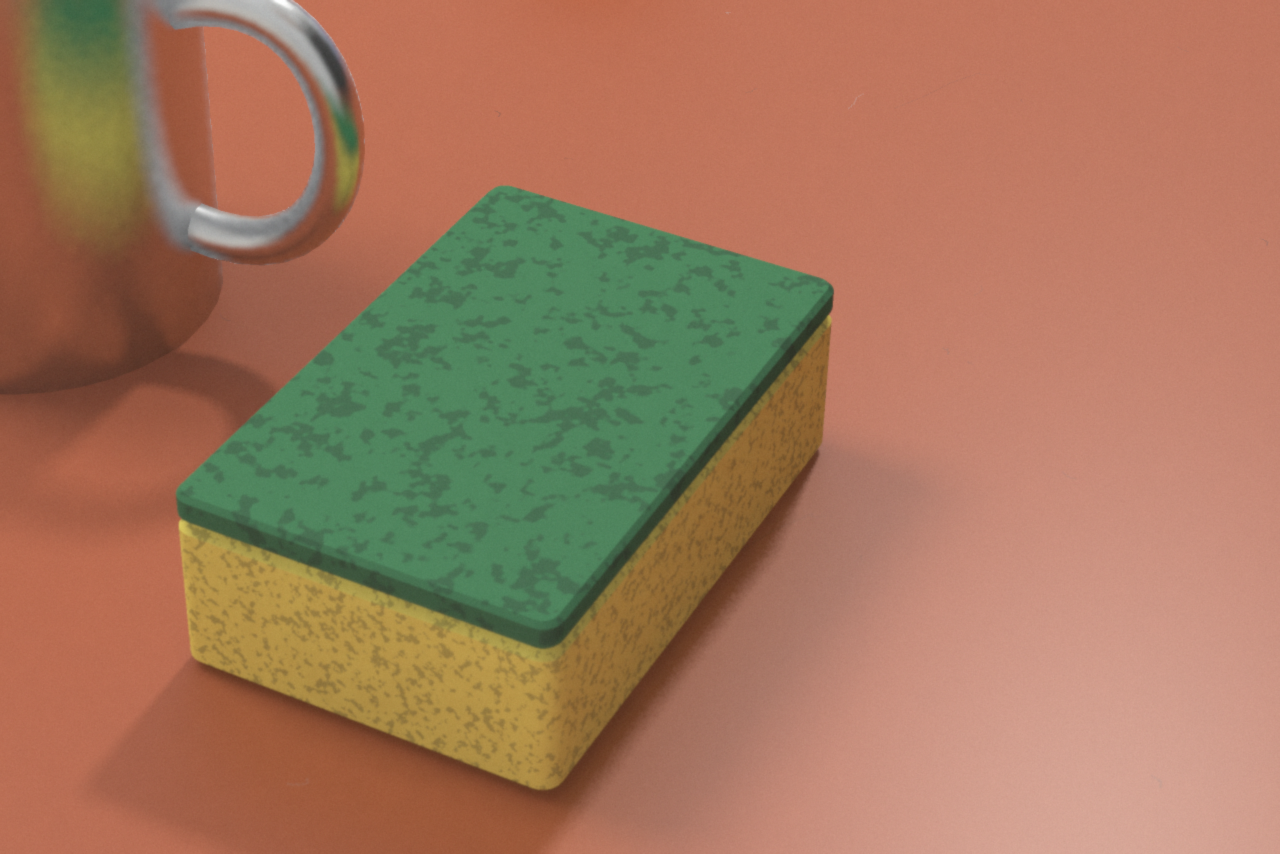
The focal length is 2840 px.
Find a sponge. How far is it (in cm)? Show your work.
Location: (507, 481)
Edges: (337, 336), (693, 610)
Apparent size = √((693 - 337)² + (610 - 336)²) = 449 px
Physical size ≈ 8.2 cm
Distance = focal length · physical size / apparent size = 2840 · 8.2 / 449 = 51.9 cm
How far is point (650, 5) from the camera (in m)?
0.703
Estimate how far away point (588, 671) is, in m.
0.477
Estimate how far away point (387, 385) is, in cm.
50.8
